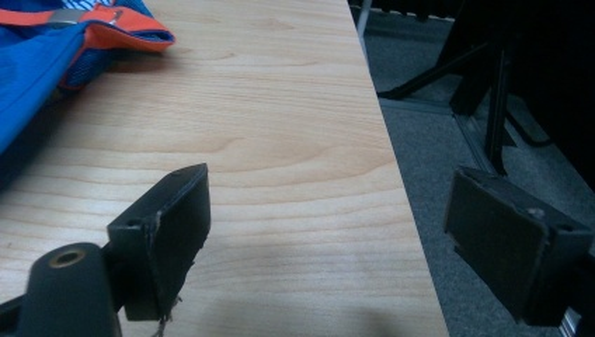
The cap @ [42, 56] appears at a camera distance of 153 mm.
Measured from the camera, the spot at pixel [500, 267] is 72 mm away.
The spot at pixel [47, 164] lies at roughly 146 mm from the camera.
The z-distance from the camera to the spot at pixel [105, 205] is 134 mm.
